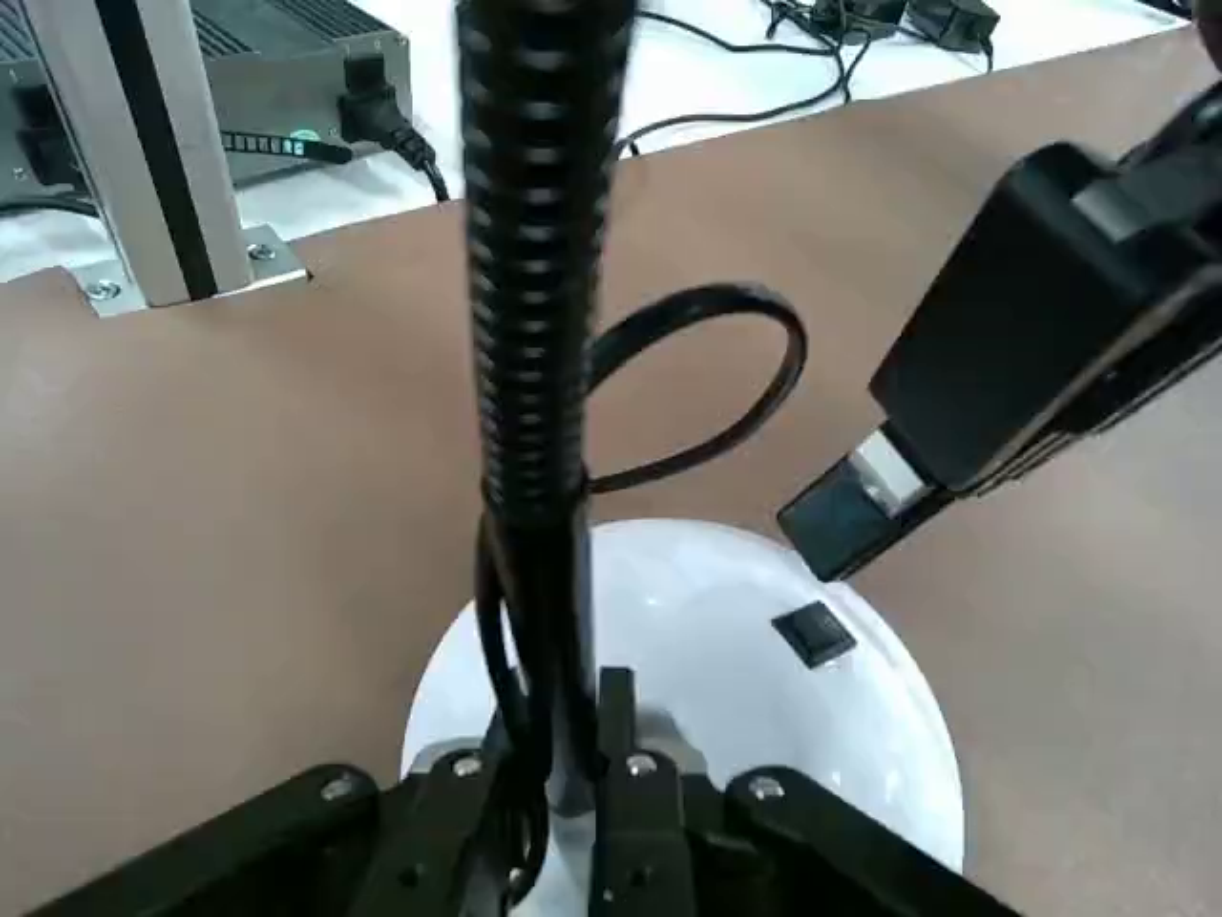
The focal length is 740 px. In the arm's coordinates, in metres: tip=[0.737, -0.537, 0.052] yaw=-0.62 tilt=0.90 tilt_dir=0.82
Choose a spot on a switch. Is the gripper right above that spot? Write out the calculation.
Switch: pixel (816, 637)
Where the gripper would land: (555, 785)
Offset right in the image ≈ 0.068 m
Offset up in the image ≈ 0.037 m
Image right, in the arm's axes = (cos(yaw), sin(yaw)) = (cos(-0.62), sin(-0.62)) = (0.814, -0.581)
Image up, in the arm's axes = (-sin(yaw), cos(yaw)) = (0.581, 0.814)
Move = offset right × image right + offset up × image up = 0.068 × (0.814, -0.581) + 0.037 × (0.581, 0.814) = (0.077, -0.009) m
New position = tip + move = (0.737, -0.537) + (0.077, -0.009) = (0.814, -0.546) m
Distance to move = √(0.077² + (-0.009)²) = 0.078 m
Lined up (within 0.02 m)? 0.078 ≥ 0.02, so no
